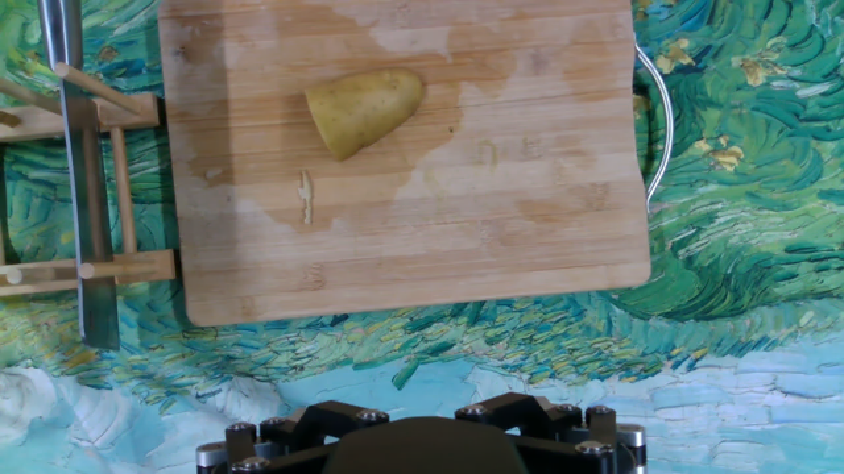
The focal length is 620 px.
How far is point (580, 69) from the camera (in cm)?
44.0
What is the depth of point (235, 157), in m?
0.427
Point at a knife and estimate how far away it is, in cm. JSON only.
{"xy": [95, 329], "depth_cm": 36.1}
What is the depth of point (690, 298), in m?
0.455
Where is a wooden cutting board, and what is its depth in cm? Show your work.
Pixel: (484, 208)
Edges: (173, 163), (633, 125)
Size in the image = sqrt((633 - 173)**2 + (163 - 125)**2) = 462 px
Real size ~ 31.8 cm
Depth = focal length * real size / size in the image = 620 * 31.8 / 462 = 42.7 cm
